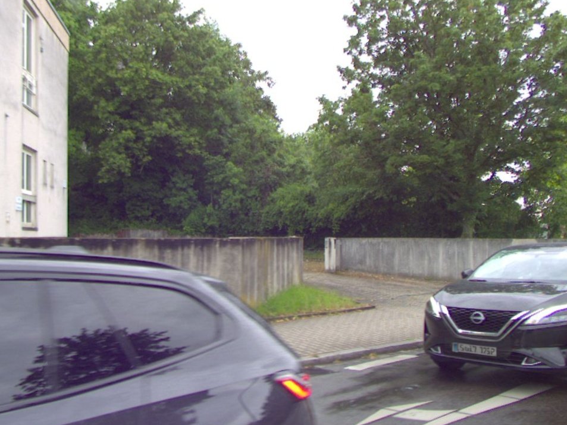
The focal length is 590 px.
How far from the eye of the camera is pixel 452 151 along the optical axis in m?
22.0

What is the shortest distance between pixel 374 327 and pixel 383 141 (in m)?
14.7

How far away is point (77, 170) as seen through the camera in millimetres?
35006

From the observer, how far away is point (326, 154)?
31.5 meters

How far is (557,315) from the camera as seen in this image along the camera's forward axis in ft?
22.2

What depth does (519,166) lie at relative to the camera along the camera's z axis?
85.8 ft

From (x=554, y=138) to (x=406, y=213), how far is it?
847 centimetres

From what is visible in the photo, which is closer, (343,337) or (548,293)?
(548,293)

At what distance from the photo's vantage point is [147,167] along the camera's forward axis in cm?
3572

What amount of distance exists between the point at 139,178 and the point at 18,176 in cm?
1931

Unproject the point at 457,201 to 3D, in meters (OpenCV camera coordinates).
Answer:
(6.65, -0.38, 24.40)

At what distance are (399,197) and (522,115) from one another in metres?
7.72

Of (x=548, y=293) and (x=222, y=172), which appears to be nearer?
(x=548, y=293)

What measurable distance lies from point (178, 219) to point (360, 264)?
54.0 ft

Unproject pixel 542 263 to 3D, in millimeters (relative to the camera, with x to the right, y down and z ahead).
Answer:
(3252, 632, 8122)

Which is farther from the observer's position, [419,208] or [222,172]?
[222,172]

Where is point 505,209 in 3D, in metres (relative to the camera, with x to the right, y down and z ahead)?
(9.68, -0.08, 28.13)

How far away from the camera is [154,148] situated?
3491 cm

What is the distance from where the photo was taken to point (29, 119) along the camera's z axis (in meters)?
17.6

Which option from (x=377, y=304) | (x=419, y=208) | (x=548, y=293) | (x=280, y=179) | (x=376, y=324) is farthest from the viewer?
(x=280, y=179)

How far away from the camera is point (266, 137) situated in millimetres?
35216

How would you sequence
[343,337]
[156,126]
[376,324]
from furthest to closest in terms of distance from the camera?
[156,126], [376,324], [343,337]

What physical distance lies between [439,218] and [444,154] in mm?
6499
